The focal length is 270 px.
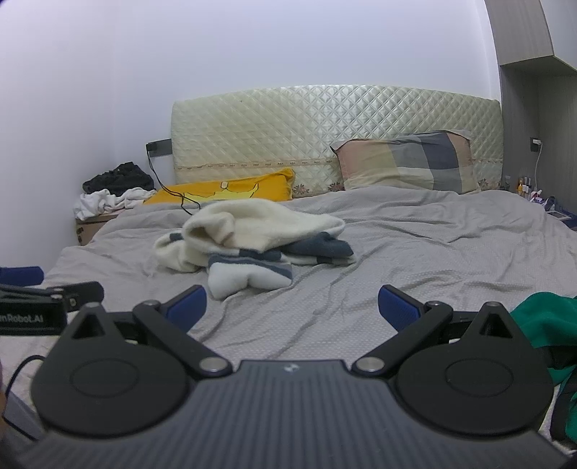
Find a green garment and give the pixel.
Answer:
(548, 325)

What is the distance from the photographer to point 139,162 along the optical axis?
55.46 inches

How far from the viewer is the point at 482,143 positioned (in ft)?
3.858

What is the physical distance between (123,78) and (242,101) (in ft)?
2.893

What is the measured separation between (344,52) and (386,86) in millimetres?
290

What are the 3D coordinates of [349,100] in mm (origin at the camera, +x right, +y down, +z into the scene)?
(267, -615, 1184)

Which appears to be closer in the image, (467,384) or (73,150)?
(467,384)

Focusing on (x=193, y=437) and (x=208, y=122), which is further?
(x=208, y=122)

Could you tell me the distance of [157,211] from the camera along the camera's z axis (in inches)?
34.46

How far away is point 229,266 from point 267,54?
3.931 feet

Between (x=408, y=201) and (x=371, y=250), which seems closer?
(x=371, y=250)

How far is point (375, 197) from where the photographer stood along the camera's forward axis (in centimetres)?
90.0

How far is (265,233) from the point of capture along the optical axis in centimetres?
60.7

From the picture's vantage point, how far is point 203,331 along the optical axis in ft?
1.343

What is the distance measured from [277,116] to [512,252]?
1.125 meters

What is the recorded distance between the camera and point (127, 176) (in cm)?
129.1

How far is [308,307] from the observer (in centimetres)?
45.4

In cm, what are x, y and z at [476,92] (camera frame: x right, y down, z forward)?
(109.3, -81.1, 119.5)
